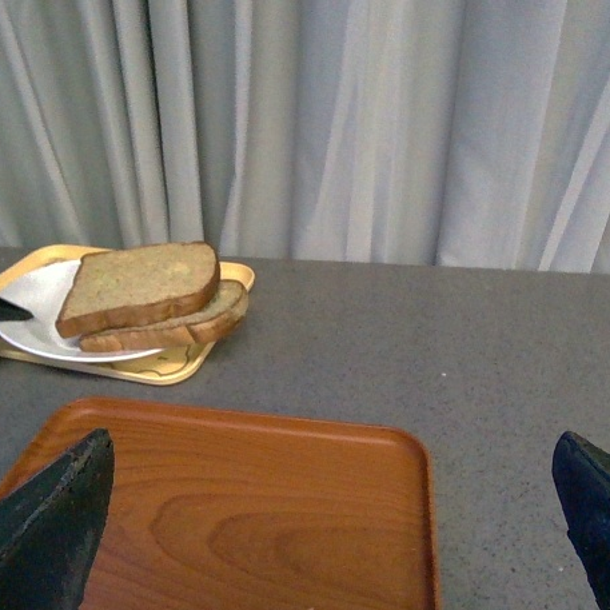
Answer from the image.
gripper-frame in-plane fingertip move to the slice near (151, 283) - 134 mm to the left, then 137 mm down
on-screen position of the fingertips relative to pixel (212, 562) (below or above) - above
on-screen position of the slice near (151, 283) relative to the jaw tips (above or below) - above
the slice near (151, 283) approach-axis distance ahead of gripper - 358 mm
